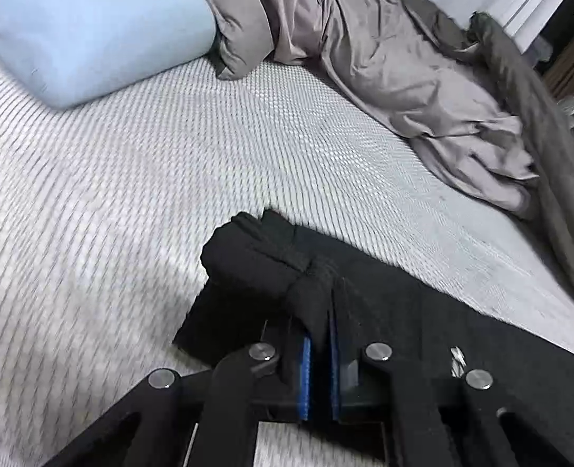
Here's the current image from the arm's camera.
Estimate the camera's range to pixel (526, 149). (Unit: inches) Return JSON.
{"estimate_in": 24.5}
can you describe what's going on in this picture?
a dark gripper with silver screws reaches in from the bottom edge over a bunched-up black cloth. the cloth lies on a pale textured surface, with crumpled grey fabric along the top right and a light blue item in the top left corner.
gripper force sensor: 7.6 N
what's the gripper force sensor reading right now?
7.6 N
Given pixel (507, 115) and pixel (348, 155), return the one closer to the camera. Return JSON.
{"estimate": "pixel (348, 155)"}
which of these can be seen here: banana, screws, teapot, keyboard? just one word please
screws
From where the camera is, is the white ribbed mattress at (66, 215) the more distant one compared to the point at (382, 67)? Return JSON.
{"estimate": false}
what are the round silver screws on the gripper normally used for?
fastening parts together
